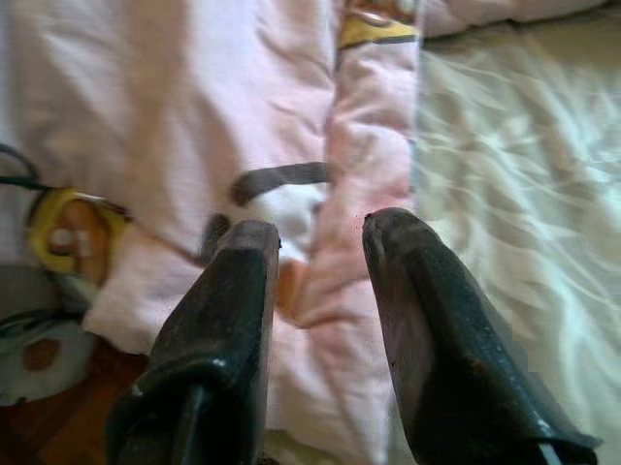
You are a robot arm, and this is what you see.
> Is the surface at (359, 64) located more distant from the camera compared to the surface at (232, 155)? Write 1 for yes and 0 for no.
1
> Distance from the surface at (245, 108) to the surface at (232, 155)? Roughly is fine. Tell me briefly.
Somewhere around 22 millimetres.
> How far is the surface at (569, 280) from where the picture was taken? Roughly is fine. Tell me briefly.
I'd say 172 millimetres.
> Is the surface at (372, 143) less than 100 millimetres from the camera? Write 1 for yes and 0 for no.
0
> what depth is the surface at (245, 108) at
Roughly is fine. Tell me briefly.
About 161 millimetres.
